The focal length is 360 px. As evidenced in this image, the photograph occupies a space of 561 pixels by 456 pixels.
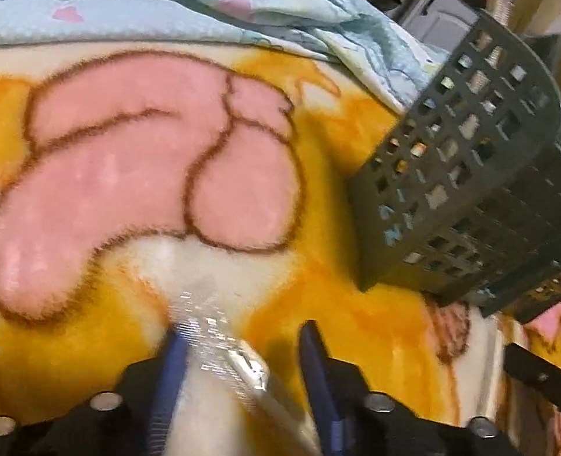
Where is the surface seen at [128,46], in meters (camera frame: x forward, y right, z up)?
(0.180, -0.086, 0.110)

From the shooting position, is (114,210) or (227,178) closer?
(114,210)

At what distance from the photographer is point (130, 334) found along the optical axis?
105 mm

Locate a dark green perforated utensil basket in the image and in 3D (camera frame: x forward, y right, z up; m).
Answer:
(470, 160), at (0.121, 0.072, 0.026)

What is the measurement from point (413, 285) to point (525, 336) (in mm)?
137

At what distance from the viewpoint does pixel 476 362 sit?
17.8 cm

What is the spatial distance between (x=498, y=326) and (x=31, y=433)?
25.5 cm

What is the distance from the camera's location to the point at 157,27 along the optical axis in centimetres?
19.4

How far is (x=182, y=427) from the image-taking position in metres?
0.097

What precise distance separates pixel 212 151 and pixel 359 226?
81 mm

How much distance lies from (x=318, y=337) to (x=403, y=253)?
62 millimetres

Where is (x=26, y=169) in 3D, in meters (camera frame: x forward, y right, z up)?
(0.115, -0.099, 0.025)

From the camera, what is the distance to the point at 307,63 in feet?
0.858

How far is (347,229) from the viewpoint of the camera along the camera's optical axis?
179 millimetres

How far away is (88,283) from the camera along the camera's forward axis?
0.107m

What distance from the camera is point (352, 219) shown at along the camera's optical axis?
0.606ft

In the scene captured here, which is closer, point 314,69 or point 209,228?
point 209,228
